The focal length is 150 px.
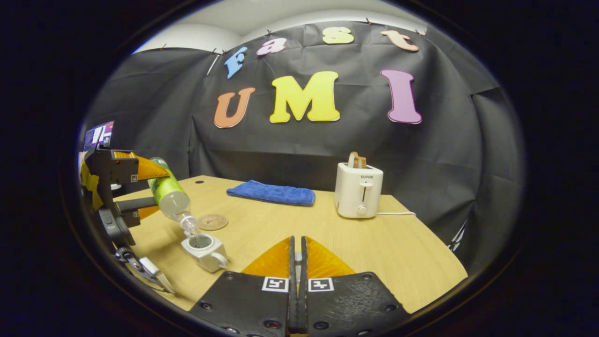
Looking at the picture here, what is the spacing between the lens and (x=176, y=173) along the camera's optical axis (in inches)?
31.93

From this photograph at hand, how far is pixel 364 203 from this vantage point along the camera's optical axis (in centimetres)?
40.2

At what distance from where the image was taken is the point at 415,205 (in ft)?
1.777

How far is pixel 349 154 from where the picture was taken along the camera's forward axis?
2.002 ft

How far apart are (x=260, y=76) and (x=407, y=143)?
910 mm

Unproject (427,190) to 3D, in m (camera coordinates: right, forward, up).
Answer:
(0.588, 0.506, -0.098)

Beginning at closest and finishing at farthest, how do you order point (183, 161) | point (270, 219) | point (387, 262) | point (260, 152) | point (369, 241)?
point (387, 262), point (369, 241), point (270, 219), point (260, 152), point (183, 161)

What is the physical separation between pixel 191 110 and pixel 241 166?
743mm

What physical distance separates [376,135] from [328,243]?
1.651 feet

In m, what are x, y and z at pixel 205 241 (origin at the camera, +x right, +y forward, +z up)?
(-0.165, 0.191, -0.135)

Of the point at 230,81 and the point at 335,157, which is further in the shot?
the point at 230,81

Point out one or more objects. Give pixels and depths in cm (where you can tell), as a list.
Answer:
- round coaster [212,222]: 34.0 cm
- teapot [204,252]: 15.4 cm
- white toaster [359,191]: 40.1 cm
- folded blue cloth [271,193]: 57.9 cm
- water bottle [171,196]

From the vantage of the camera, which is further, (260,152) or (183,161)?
(183,161)

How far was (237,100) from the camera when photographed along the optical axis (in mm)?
782

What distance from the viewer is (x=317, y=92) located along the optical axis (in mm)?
612

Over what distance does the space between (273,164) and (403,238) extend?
650 millimetres

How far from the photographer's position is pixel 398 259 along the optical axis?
20.9 cm

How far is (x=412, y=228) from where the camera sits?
0.322 m
